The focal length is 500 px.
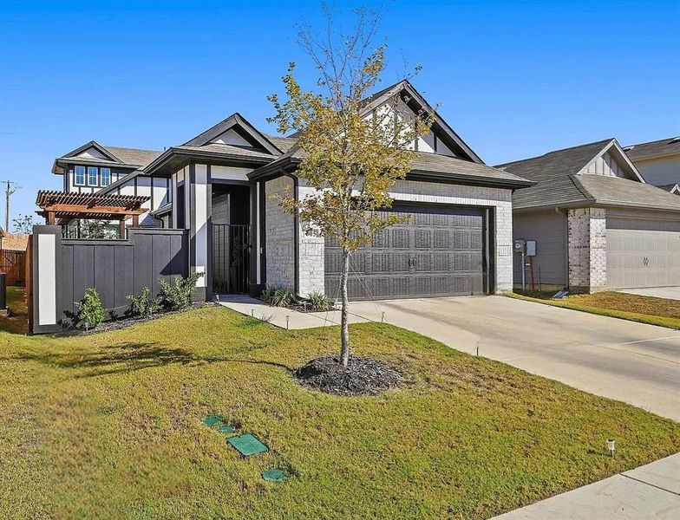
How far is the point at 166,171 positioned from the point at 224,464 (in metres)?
11.7

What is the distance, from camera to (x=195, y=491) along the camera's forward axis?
11.8 ft

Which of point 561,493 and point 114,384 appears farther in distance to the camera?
point 114,384

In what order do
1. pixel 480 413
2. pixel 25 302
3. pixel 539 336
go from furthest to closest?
1. pixel 25 302
2. pixel 539 336
3. pixel 480 413

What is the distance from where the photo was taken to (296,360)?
7.03 m

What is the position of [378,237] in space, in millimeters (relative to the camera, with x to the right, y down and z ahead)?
(988, -566, 12680)

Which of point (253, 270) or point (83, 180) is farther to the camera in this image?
point (83, 180)

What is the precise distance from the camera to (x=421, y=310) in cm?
1147

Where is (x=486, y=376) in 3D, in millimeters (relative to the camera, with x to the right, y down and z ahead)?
(1955, 1561, 6625)

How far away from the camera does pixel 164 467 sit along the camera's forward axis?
3.94m

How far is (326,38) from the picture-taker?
275 inches

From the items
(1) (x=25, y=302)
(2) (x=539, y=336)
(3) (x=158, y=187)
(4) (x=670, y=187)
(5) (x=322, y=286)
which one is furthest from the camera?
(3) (x=158, y=187)

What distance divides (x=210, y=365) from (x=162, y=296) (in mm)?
5263

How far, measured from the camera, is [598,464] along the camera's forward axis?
4.25 m

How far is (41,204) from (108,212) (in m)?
1.71

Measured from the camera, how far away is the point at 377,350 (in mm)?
7777

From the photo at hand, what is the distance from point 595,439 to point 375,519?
2637mm

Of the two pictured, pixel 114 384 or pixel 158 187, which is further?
pixel 158 187

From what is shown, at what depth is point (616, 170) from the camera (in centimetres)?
2044

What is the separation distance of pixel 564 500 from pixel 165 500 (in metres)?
2.90

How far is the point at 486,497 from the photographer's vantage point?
367 cm

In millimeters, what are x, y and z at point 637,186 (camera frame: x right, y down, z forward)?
(11903, -2928, 19781)

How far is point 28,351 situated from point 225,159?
643 centimetres
